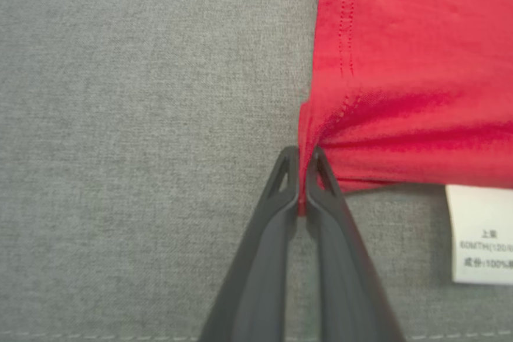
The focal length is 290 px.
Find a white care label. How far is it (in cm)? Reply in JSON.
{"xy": [489, 254], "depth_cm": 9.8}
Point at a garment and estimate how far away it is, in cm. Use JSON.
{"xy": [489, 82], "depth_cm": 13.1}
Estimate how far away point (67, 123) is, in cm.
12.1
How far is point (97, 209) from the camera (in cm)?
10.8
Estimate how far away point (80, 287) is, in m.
0.099
